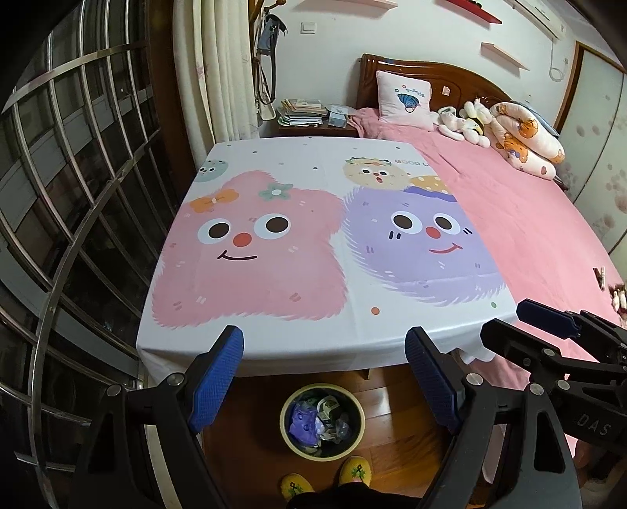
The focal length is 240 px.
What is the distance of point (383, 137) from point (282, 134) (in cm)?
59.7

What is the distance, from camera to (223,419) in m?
0.724

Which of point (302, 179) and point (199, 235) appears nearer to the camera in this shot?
point (199, 235)

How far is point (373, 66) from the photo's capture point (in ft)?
3.905

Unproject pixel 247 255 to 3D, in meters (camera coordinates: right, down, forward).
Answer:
(-0.132, -0.017, 0.419)

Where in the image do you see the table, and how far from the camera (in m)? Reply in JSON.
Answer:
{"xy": [314, 333], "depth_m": 0.336}

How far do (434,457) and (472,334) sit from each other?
2.432 feet

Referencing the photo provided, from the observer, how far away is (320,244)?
440 mm

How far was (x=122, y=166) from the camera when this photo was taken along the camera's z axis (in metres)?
0.512

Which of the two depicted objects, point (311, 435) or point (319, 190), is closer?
point (319, 190)

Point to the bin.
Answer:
(288, 403)

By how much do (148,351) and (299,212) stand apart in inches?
15.40

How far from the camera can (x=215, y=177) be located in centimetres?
57.9

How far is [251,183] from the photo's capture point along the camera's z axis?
558 millimetres

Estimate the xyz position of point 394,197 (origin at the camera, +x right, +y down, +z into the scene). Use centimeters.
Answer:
(17.2, -15.9, 54.0)

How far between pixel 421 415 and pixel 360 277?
77.6cm

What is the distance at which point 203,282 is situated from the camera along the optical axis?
38.1 centimetres

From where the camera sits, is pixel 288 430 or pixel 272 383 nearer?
pixel 288 430

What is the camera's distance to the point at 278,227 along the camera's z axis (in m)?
0.464
